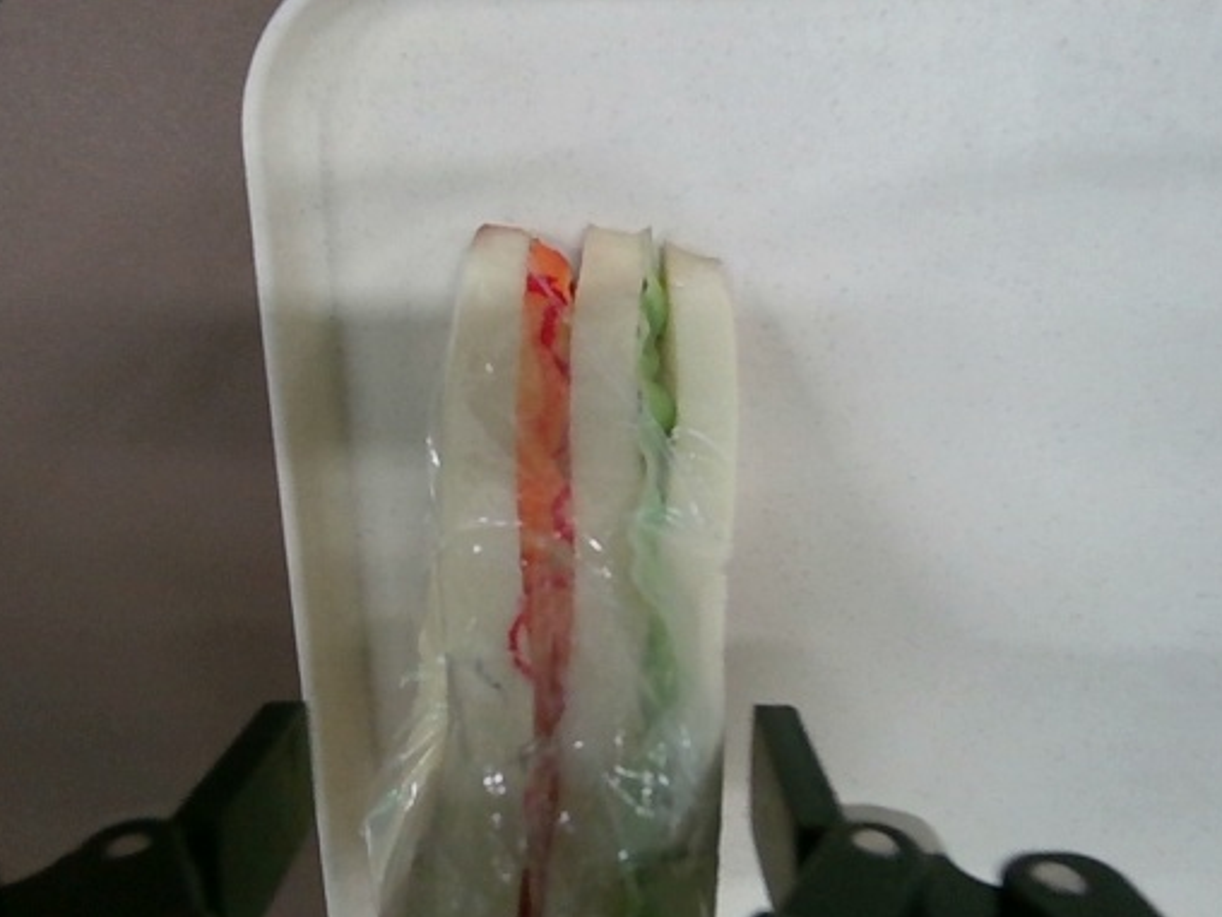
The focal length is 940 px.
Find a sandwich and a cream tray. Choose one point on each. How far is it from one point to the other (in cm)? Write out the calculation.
Sandwich: at (580, 636), depth ≈ 14.6 cm
Cream tray: at (1033, 328), depth ≈ 17.7 cm
Difference in the image plane ≈ 10.0 cm
Depth difference = 17.7 - 14.6 = 3.1 cm
Distance = √(difference in the image plane² + depth difference²) = √(10.0² + 3.1²) = 10.5 cm
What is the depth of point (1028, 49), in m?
0.165
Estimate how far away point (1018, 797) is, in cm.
20.1
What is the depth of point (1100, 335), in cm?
17.6
